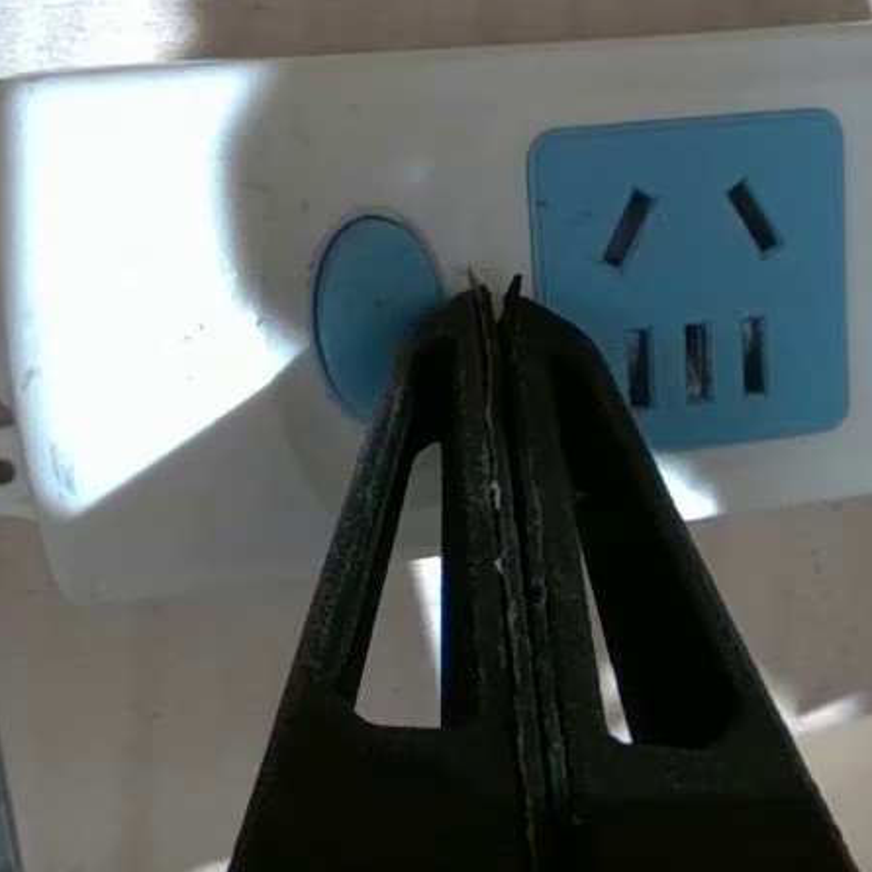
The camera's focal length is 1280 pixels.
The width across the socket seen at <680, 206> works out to 3.4 centimeters.
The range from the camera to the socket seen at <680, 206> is 13.1 centimeters.
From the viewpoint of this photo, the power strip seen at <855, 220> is 13.5 centimeters away.
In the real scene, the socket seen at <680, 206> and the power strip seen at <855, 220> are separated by 2.0 centimeters, point to point.
